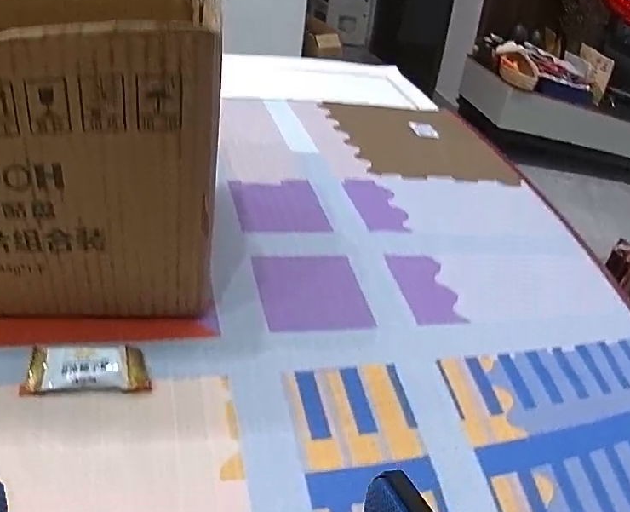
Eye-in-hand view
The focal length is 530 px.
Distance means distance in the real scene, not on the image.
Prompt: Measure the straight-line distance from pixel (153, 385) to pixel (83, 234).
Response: Approximately 7.8 centimeters

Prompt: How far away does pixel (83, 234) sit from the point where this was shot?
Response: Approximately 21.8 centimeters

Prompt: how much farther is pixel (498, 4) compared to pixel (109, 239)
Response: Approximately 202.7 centimeters

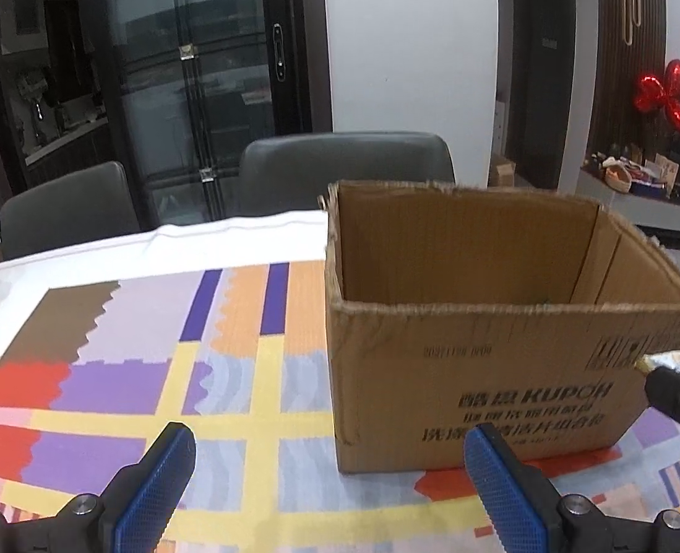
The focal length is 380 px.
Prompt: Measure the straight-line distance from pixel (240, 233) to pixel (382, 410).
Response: Approximately 43.7 centimeters

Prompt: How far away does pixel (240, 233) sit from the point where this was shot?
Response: Approximately 56.9 centimeters

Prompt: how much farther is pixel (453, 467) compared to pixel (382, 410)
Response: Approximately 4.4 centimeters

